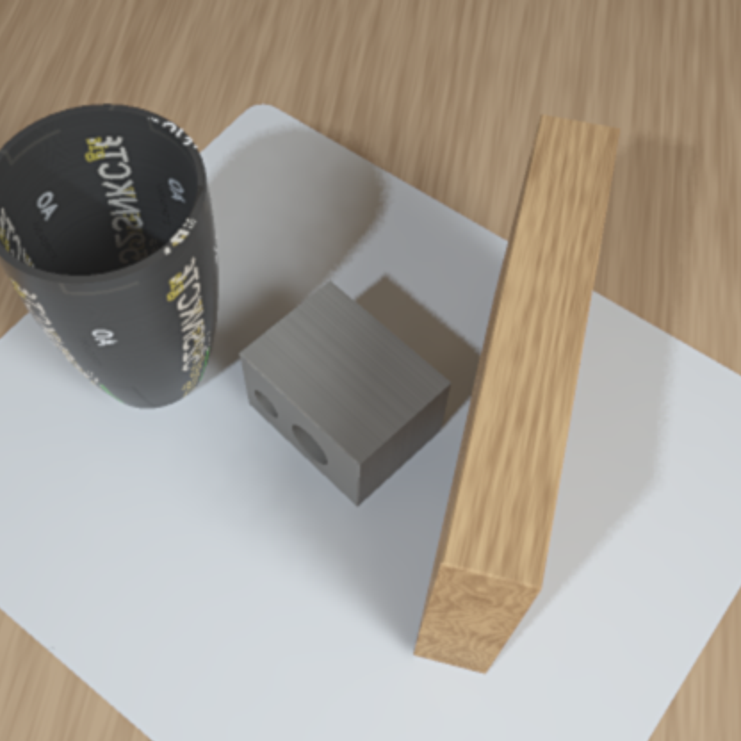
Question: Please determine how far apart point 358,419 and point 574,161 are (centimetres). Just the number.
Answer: 13.6

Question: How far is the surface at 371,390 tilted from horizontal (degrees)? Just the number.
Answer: 0

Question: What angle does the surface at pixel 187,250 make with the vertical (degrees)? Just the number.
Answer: 0

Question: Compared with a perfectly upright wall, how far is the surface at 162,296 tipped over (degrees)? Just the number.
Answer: 2

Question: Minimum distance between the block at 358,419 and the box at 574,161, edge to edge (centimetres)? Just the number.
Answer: 1.1

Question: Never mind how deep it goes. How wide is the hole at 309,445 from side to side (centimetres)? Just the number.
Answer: 2.4

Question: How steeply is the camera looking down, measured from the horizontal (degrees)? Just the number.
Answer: 60

